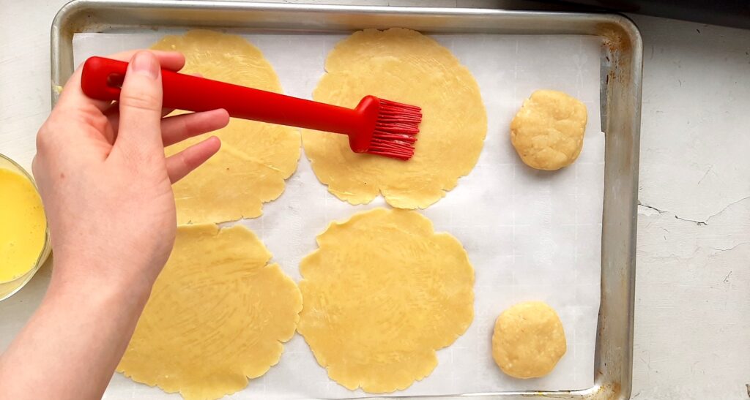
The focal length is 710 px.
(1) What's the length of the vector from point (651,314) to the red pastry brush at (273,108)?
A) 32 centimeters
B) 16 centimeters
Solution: A)
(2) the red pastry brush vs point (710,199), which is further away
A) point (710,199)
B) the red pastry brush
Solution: A)
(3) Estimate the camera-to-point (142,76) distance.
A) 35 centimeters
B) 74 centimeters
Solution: A)
